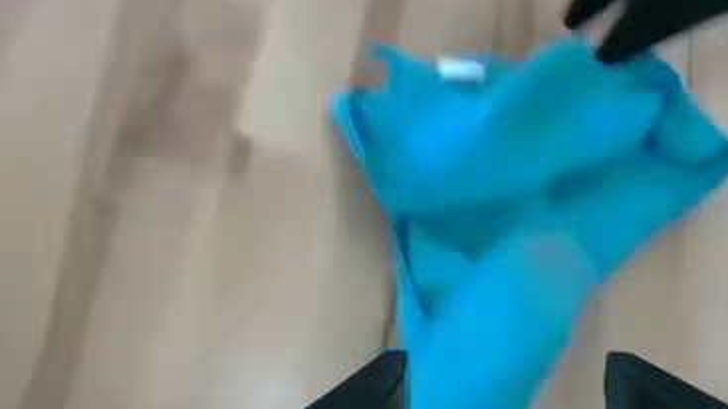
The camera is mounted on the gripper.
For alignment with the towel seen at (x=524, y=219), the direction of travel is right.
Looking down the gripper's axis, the fingertips are behind the towel seen at (x=524, y=219) by 20.6 centimeters.
